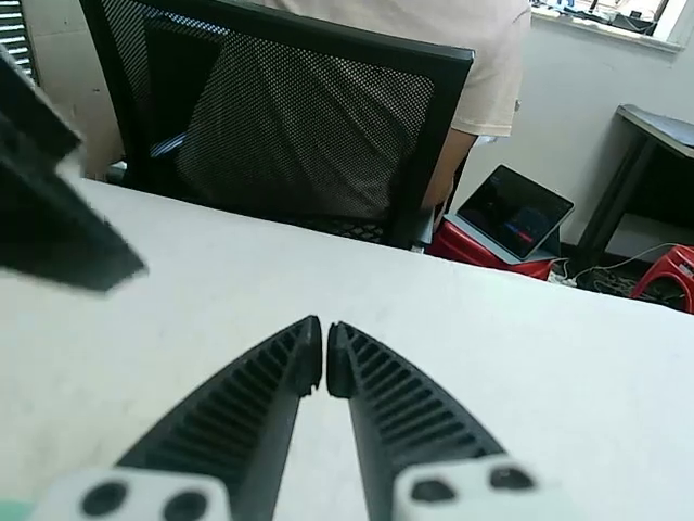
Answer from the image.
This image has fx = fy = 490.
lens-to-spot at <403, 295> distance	445 mm
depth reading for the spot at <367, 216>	701 mm
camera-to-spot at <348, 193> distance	678 mm
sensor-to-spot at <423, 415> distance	93 mm
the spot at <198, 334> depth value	338 mm
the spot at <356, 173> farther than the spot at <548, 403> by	286 mm
